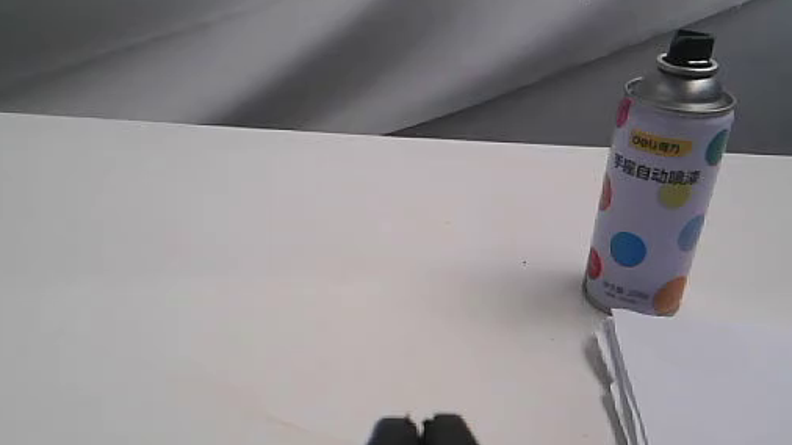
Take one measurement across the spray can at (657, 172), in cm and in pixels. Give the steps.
Actual size ≈ 5.8 cm
Edges: (607, 159), (713, 188)
Size in the image = √((713 − 607)² + (188 − 159)²) = 110 px
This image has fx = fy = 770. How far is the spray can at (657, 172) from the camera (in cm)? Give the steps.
Distance from the camera = focal length × actual size ÷ size in the image = 770 × 5.8 ÷ 110 = 40.6 cm
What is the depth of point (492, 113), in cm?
93.1
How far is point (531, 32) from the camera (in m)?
0.880
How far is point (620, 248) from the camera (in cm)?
44.1
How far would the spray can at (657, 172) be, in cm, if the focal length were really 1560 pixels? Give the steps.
Distance from the camera = focal length × actual size ÷ size in the image = 1560 × 5.8 ÷ 110 = 82.3 cm
